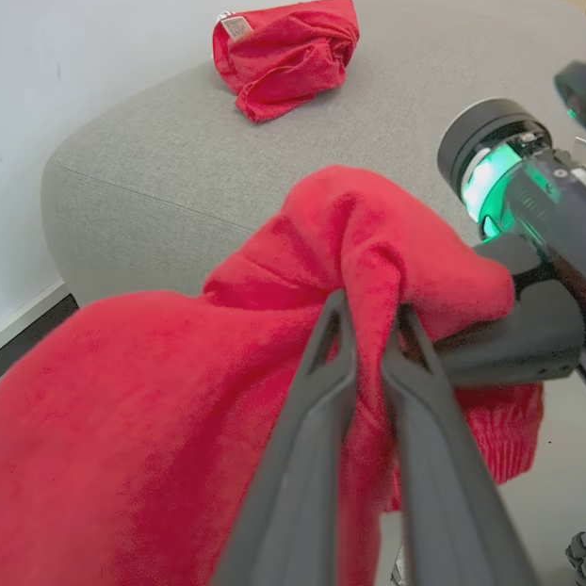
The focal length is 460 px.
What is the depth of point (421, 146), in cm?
47.7
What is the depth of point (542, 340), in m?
0.121
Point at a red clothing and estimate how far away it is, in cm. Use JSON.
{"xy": [283, 59], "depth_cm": 50.1}
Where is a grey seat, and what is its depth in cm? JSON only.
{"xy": [173, 174], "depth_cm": 46.1}
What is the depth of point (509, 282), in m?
0.123
